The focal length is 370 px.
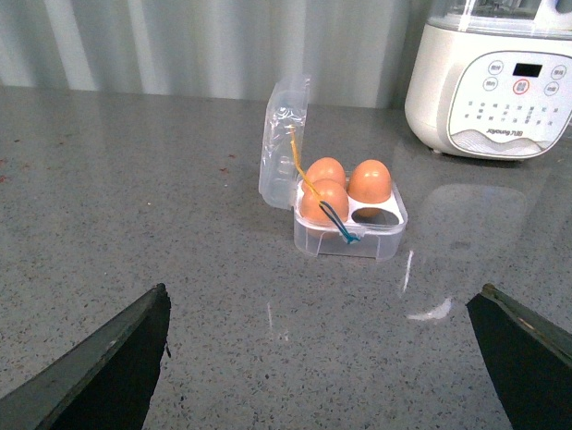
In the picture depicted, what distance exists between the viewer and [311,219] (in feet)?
1.033

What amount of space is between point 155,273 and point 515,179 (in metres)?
0.460

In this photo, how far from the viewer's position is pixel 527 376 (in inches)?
3.16

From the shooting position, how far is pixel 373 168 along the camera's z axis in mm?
347

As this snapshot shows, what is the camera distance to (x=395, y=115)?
722 millimetres

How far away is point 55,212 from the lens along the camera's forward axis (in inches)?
14.63

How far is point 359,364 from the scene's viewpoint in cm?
23.4

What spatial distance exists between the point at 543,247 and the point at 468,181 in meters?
0.140

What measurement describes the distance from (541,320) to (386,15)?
710 millimetres

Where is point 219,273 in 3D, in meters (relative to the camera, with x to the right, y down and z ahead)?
(-0.055, 0.048, 0.303)

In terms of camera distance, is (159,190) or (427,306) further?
(159,190)

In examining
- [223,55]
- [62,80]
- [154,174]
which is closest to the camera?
[154,174]

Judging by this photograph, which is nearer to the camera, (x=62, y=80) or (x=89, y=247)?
(x=89, y=247)

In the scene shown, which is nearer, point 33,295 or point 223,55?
point 33,295

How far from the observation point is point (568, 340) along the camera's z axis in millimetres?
75

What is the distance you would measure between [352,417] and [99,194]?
0.345 meters

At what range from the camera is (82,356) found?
0.230 feet

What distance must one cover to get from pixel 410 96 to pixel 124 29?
55.5 centimetres

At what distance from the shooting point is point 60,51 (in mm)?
746

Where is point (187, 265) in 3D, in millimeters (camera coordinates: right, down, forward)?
(-83, 43, 310)

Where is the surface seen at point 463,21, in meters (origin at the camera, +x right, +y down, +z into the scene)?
(0.228, -0.248, 0.472)

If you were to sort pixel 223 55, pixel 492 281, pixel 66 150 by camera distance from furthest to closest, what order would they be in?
pixel 223 55 → pixel 66 150 → pixel 492 281

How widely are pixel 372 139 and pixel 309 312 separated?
40.0cm
